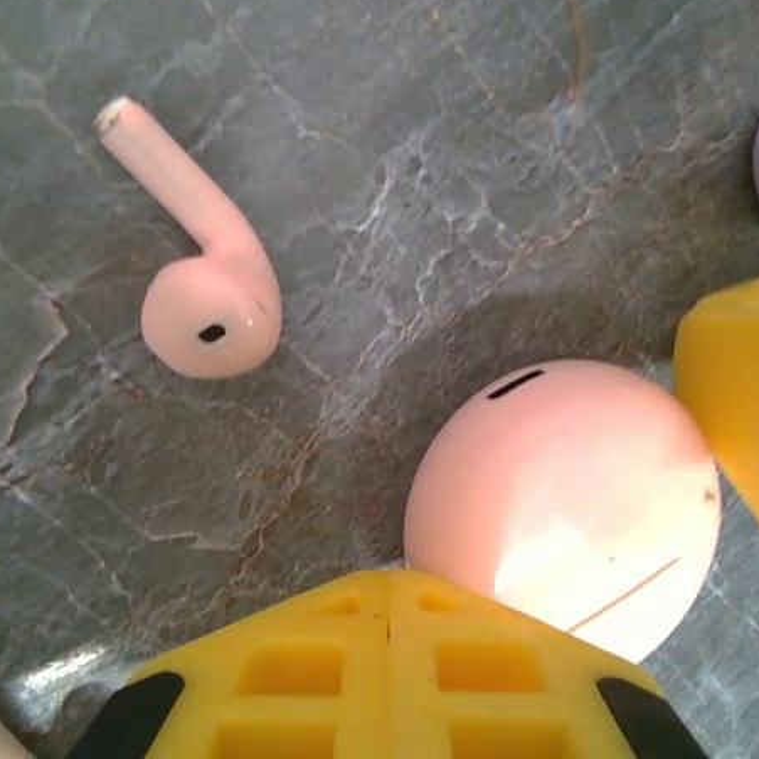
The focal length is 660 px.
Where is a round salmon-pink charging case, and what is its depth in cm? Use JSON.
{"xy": [562, 498], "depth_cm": 8.5}
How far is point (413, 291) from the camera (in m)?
0.09
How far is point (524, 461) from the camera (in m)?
0.08
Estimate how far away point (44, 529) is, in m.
0.08
